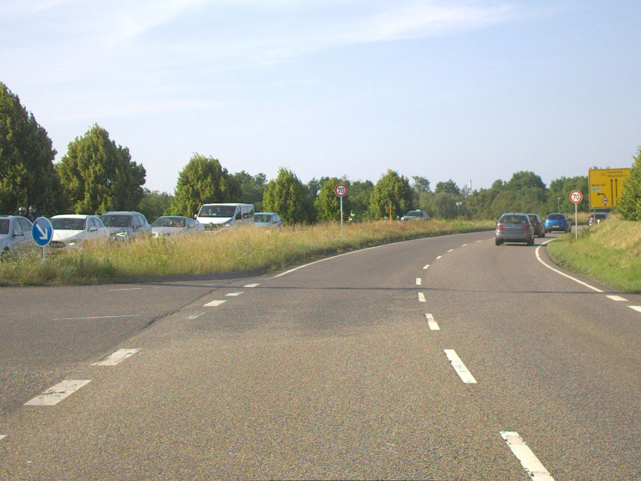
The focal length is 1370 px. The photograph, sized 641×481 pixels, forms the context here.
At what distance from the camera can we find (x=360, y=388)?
12156 millimetres

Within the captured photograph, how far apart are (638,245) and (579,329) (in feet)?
80.9

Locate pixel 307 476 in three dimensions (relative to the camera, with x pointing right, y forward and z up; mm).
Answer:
(-76, 8096, -1380)

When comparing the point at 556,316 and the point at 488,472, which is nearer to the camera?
the point at 488,472

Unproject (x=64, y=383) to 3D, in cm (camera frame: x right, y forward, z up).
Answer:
(-228, 1226, -127)

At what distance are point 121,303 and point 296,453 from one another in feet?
47.5

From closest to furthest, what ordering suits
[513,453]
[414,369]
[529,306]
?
[513,453]
[414,369]
[529,306]

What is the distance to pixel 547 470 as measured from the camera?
27.1ft

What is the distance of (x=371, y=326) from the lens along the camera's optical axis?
1898 cm

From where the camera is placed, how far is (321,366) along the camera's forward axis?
13.8m

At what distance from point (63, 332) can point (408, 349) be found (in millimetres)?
4582

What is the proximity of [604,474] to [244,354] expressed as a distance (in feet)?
23.5

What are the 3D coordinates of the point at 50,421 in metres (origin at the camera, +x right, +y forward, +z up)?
(-1.96, 10.02, -1.31)

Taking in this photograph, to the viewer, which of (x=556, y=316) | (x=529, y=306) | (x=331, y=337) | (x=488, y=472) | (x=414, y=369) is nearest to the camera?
(x=488, y=472)

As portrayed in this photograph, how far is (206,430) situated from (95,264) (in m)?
19.4

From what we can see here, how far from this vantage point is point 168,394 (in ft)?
37.8

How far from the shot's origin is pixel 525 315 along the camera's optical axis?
2113cm

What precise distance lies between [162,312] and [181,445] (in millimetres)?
12277

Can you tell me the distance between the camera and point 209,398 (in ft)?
36.9

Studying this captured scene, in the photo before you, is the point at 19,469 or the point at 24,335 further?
the point at 24,335

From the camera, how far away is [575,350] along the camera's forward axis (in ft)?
51.3

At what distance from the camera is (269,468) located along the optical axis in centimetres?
827

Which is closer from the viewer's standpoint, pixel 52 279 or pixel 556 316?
pixel 556 316
